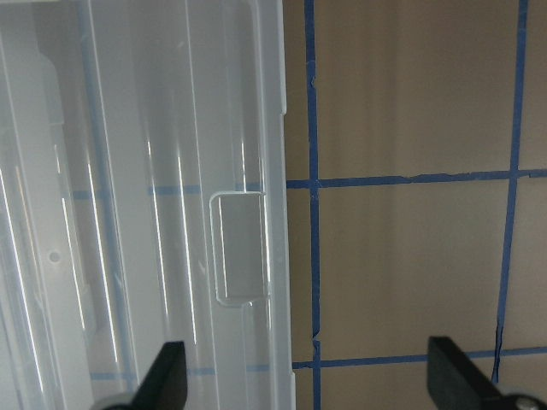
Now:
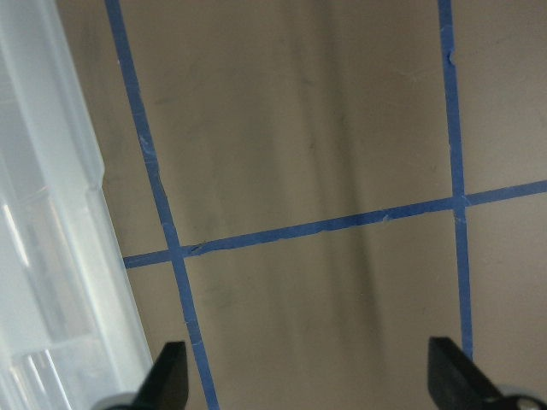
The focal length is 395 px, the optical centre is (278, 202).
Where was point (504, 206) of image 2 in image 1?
[346, 191]
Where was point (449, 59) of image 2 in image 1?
[311, 83]
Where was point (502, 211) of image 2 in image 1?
[344, 195]
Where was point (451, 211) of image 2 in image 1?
[308, 190]
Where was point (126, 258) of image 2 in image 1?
[74, 192]
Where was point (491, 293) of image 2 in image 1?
[334, 254]
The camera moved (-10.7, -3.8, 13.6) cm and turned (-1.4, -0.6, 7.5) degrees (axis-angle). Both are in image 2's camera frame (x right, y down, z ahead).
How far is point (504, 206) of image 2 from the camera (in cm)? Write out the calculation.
Match in image 1: (346, 191)
Lens distortion: small
Corrected for the turn = (346, 191) rotated by (1.4, 0.6, -7.5) degrees = (348, 172)
Disparity in x = 348 - 504 = -156 px
Pixels from centre = 348 - 278 = 70 px
Depth = (focal length * move right - pixels from centre * move ahead) / disparity = (395 * (-10.7) - 70 * 13.6) / (-156) = (-4226.5 - 952) / (-156) = -5178.5 / (-156) = 33.2 cm
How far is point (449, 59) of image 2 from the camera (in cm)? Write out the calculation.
Match in image 1: (311, 83)
Lens distortion: small
Corrected for the turn = (311, 83) rotated by (1.4, 0.6, -7.5) degrees = (299, 69)
Disparity in x = 299 - 449 = -150 px
Pixels from centre = 299 - 278 = 21 px
Depth = (focal length * move right - pixels from centre * move ahead) / disparity = (395 * (-10.7) - 21 * 13.6) / (-150) = (-4226.5 - 285.6) / (-150) = -4512.1 / (-150) = 30.1 cm
